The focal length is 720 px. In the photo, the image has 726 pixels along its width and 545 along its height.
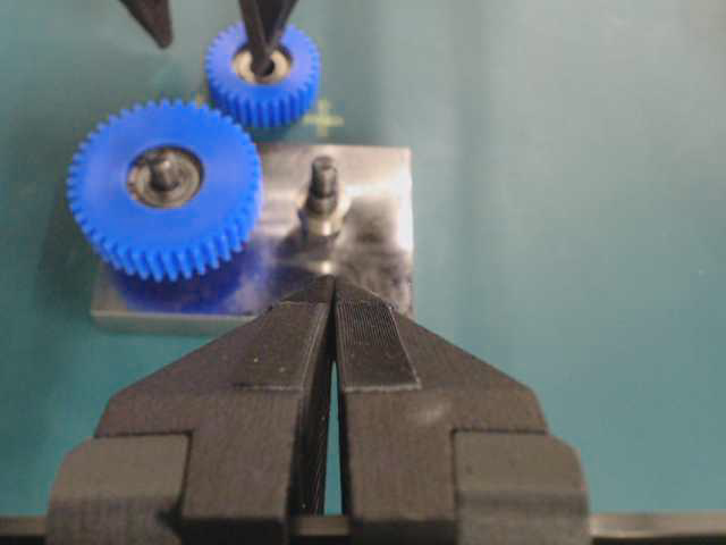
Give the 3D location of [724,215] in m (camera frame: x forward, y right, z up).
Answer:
(0.392, 0.204, 0.029)

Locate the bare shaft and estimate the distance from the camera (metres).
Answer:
(323,193), 0.312 metres

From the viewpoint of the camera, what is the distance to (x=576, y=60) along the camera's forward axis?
43.9 cm

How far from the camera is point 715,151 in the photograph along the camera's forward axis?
41.2cm

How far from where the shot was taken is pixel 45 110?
0.403m

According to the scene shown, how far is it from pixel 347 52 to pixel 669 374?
0.253m

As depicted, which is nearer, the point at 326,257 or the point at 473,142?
the point at 326,257

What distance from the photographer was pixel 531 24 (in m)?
0.451

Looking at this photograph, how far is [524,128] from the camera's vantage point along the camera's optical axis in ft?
1.355

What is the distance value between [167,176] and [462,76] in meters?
0.204

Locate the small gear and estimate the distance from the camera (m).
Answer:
[264,81], 0.395 m

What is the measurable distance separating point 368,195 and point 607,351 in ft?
0.461

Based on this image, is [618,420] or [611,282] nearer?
[618,420]

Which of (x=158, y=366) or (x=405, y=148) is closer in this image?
(x=158, y=366)

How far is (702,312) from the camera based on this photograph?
1.197 ft

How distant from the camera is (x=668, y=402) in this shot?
342 mm

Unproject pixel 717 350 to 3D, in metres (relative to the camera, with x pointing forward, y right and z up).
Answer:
(0.356, 0.182, -0.041)

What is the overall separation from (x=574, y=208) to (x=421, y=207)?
0.273 feet

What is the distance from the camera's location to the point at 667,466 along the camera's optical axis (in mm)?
329
